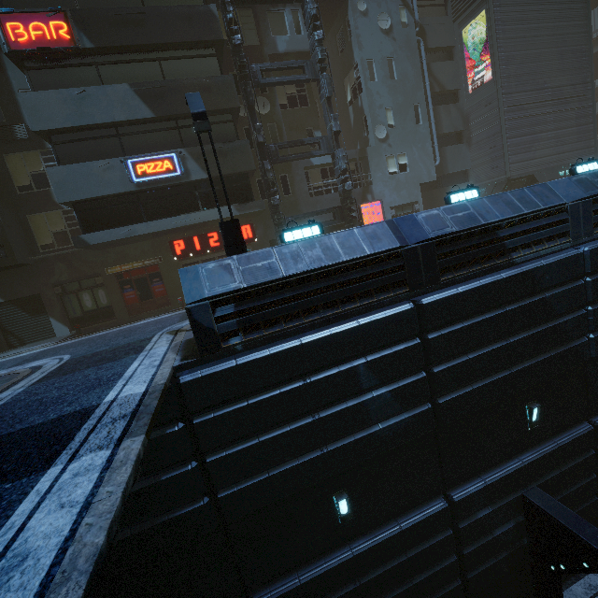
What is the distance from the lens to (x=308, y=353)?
688 cm

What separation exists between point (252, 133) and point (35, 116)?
937 centimetres

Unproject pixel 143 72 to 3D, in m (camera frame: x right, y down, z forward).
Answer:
(-7.19, -10.47, 13.82)

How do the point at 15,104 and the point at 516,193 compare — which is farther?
the point at 15,104

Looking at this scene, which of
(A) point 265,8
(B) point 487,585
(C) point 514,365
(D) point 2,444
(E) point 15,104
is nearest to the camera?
(D) point 2,444

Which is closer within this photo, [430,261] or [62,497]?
[62,497]

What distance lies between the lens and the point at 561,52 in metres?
21.8

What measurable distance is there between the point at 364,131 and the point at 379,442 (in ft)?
67.2

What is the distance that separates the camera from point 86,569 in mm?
2166

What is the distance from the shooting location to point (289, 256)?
7.34 meters

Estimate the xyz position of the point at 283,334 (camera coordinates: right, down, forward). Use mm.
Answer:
(-366, 832, 7102)

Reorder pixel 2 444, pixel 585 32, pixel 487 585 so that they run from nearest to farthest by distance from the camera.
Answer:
pixel 2 444 < pixel 487 585 < pixel 585 32

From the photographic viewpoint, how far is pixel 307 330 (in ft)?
23.8

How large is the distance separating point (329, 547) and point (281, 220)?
14.2 m

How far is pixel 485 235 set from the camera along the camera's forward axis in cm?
851

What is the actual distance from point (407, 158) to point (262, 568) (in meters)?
23.0

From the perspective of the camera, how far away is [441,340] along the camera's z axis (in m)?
7.88

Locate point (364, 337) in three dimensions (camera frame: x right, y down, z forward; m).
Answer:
(1.59, 0.94, 7.23)

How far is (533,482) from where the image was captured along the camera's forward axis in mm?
9594

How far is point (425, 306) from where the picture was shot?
7621 millimetres

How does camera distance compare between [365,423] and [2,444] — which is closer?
[2,444]

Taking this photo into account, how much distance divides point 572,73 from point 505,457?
28867 mm

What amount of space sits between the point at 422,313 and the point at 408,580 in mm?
7789
